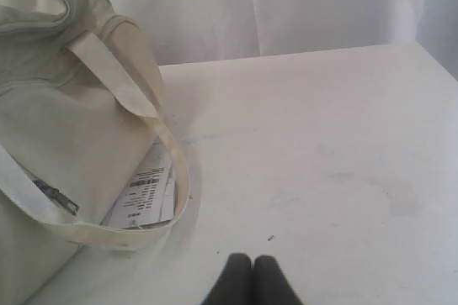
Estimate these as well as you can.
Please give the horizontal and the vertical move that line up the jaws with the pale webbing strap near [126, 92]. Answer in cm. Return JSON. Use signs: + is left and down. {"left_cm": 11.3, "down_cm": -0.9}
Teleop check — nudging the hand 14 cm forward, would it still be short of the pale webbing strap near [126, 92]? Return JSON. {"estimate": true}
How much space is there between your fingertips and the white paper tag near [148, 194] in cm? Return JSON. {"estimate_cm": 31.3}
